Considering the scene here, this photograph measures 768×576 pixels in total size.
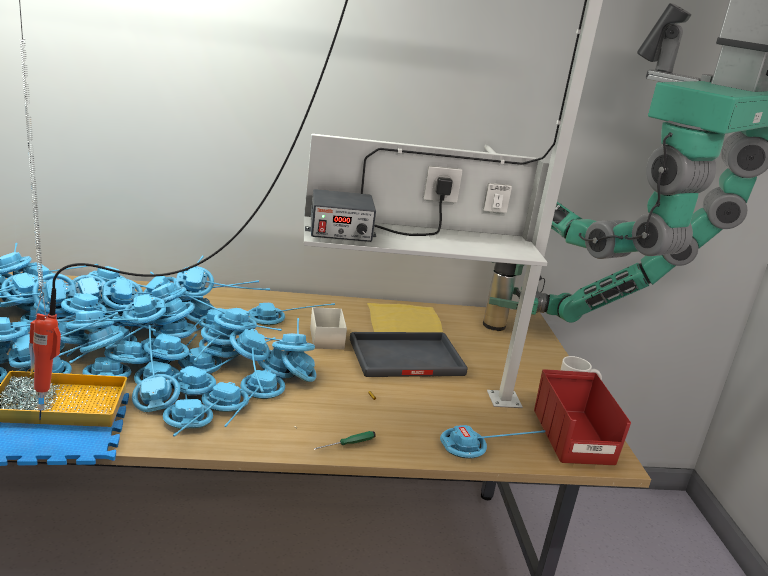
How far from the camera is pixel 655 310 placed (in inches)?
104.22

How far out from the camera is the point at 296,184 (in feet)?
7.650

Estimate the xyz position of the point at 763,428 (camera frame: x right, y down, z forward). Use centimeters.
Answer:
(132.5, 49.0, 256.7)

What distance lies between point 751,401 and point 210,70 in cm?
216.4

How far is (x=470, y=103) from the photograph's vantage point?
228.1cm

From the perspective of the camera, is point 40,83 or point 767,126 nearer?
point 767,126

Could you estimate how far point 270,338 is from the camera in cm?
198.2

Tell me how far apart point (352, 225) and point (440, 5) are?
886 mm

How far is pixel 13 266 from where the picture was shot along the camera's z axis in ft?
6.776

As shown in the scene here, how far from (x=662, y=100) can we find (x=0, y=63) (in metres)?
1.797

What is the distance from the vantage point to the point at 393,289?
2513 millimetres

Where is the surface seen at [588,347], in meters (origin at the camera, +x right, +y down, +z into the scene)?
(0.746, 0.217, 2.683)

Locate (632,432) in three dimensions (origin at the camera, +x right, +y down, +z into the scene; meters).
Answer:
(0.966, 0.562, 2.860)

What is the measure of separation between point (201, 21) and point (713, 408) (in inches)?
90.71

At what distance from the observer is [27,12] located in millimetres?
2058

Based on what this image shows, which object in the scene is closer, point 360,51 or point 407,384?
point 407,384

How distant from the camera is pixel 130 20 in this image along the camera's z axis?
209.2 cm

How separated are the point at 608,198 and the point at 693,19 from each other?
0.594m

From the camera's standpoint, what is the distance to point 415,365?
6.881ft

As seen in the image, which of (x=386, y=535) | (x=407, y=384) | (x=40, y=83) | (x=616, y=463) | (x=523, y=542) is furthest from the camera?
(x=386, y=535)

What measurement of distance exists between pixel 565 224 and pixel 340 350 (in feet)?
2.393

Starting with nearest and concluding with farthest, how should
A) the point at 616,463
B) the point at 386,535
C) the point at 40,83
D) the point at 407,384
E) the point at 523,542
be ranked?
the point at 616,463 < the point at 407,384 < the point at 40,83 < the point at 523,542 < the point at 386,535

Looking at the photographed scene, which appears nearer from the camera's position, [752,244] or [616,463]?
[616,463]
